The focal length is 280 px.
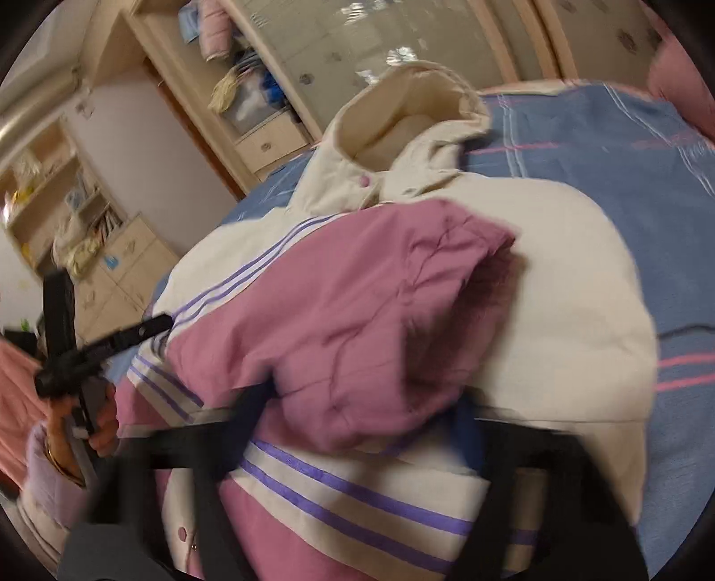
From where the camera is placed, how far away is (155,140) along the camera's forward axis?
157.0 centimetres

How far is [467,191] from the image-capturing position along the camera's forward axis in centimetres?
22.5

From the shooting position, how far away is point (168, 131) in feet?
5.394

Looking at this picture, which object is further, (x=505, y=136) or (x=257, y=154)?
(x=257, y=154)

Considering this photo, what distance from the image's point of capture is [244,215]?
0.650 m

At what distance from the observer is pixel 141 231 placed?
1.295m

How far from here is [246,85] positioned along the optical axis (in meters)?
0.951

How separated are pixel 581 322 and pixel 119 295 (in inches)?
72.06

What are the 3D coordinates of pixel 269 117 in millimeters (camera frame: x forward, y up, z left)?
(1068, 824, 398)

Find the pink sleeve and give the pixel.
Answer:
[358, 322]

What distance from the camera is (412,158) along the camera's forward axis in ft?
0.993

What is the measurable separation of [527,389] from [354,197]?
0.277 m

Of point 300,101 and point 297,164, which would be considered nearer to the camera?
point 297,164

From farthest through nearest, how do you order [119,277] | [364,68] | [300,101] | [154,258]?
[154,258] > [119,277] > [300,101] > [364,68]

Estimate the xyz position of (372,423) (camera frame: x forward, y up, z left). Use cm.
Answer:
(8.6, -4.5, -0.6)

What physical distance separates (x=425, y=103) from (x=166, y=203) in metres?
2.170

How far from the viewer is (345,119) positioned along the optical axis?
1.018 feet

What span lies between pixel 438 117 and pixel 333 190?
0.825 ft
